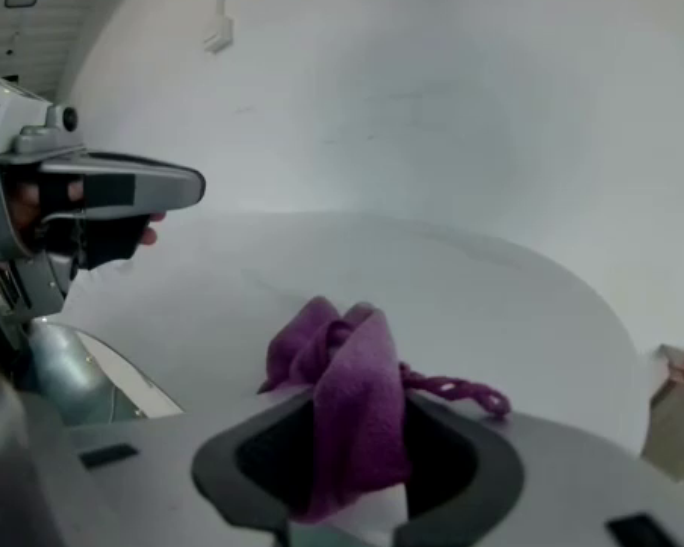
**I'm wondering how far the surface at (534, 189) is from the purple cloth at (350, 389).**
0.546 m.

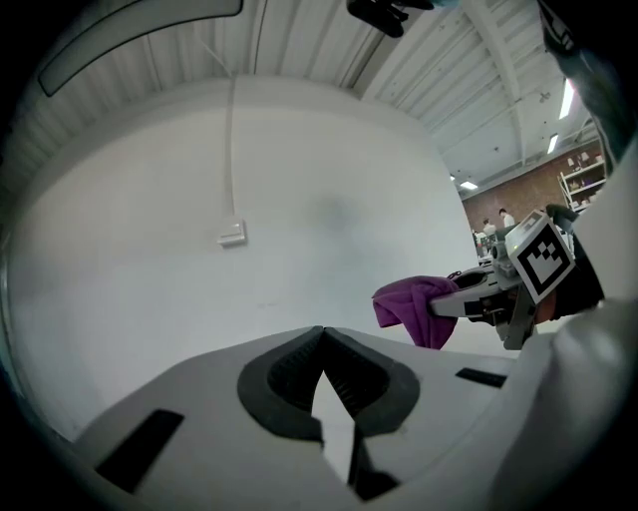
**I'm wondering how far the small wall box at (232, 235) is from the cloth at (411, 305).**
0.498 m.

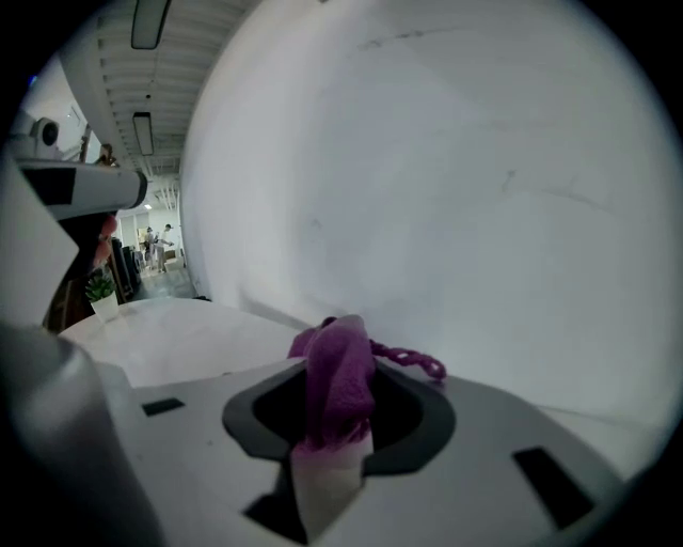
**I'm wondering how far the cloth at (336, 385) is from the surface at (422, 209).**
0.119 m.

